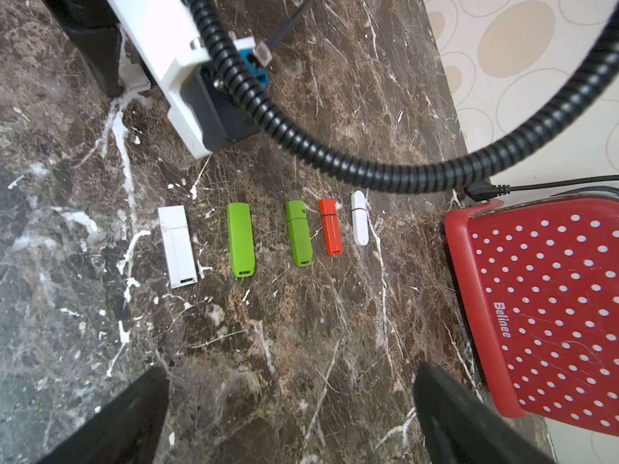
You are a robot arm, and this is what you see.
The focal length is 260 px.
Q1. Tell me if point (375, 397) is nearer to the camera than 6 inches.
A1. no

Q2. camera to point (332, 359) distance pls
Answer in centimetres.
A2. around 25 centimetres

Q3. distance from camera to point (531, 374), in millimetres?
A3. around 341 millimetres

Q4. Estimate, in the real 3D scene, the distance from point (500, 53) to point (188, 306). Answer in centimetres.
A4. around 64 centimetres

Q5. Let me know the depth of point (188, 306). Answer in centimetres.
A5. around 19 centimetres

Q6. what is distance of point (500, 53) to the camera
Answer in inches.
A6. around 19 inches

